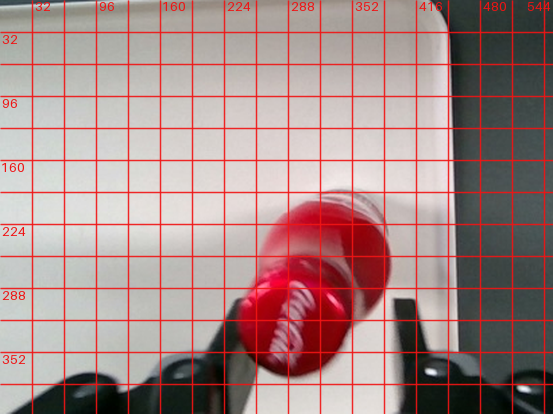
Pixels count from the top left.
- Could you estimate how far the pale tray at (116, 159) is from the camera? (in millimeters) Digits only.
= 318
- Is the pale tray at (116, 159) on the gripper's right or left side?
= left
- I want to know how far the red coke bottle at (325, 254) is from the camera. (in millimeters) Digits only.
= 140
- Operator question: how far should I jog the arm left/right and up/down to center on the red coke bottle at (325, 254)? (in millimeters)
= right: 3, up: 26
